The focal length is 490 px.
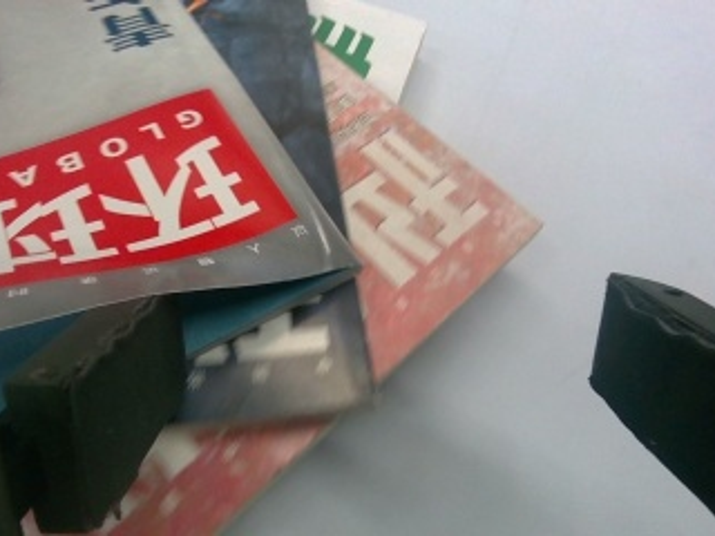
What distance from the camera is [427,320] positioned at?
0.404 ft

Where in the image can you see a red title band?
(86, 213)

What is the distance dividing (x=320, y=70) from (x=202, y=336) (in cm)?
10.4

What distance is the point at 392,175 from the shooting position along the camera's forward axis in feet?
0.475

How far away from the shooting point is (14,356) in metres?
0.087

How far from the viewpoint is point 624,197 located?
189 millimetres

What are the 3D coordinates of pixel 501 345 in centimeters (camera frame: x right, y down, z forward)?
(4.5, 2.4, 15.1)

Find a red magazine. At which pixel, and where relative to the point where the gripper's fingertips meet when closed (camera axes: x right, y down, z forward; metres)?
(432, 224), offset (0.015, -0.021, 0.026)

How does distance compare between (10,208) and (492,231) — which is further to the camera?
(492,231)

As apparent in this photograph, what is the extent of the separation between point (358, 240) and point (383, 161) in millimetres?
30

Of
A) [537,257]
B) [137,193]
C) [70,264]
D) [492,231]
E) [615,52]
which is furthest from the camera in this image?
[615,52]

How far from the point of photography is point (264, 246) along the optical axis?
0.365 ft

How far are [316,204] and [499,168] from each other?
93 mm

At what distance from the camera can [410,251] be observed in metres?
0.132

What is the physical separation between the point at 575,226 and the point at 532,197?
0.060 feet

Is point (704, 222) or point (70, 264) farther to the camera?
point (704, 222)

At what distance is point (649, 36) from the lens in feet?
0.809

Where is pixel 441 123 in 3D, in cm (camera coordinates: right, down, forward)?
(3.3, -5.8, 19.5)

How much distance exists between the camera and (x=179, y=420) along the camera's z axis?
3.78 inches
